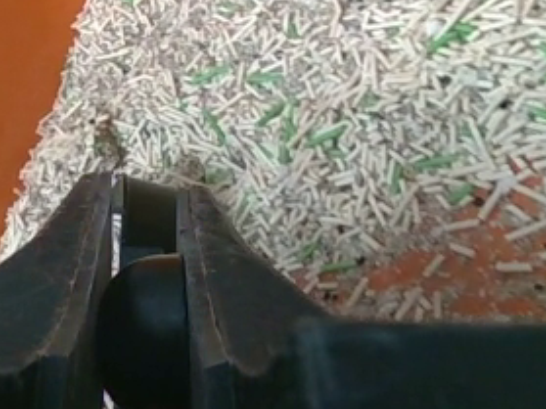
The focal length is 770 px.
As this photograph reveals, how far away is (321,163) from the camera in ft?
0.764

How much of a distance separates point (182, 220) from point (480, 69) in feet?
0.359

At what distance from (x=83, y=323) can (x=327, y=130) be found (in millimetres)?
157

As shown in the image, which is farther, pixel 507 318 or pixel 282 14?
pixel 282 14

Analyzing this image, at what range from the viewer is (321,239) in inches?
9.04

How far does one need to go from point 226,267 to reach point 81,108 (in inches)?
8.93

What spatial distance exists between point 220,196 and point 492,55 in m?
0.100

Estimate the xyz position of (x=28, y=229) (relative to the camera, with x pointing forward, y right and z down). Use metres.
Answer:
(0.312, -0.102, 0.011)

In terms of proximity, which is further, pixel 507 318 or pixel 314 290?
pixel 314 290

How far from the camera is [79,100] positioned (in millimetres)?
312

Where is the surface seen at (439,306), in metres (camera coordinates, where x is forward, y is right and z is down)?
(0.205, 0.041, 0.025)

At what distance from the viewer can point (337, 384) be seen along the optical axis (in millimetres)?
35

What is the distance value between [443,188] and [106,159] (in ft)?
0.451

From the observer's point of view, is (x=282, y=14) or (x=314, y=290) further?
(x=282, y=14)

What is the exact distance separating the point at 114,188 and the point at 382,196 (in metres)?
0.098

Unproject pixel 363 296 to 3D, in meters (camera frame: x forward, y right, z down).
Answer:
(0.220, 0.024, 0.024)

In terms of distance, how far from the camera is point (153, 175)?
0.278 meters

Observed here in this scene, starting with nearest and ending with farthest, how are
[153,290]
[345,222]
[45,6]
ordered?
[153,290] → [345,222] → [45,6]

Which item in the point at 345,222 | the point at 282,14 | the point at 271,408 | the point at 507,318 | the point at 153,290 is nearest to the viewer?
the point at 271,408

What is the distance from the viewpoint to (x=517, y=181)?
0.636 ft

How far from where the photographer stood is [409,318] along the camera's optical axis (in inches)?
8.29

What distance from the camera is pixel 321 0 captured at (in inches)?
9.70

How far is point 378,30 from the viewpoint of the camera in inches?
9.05
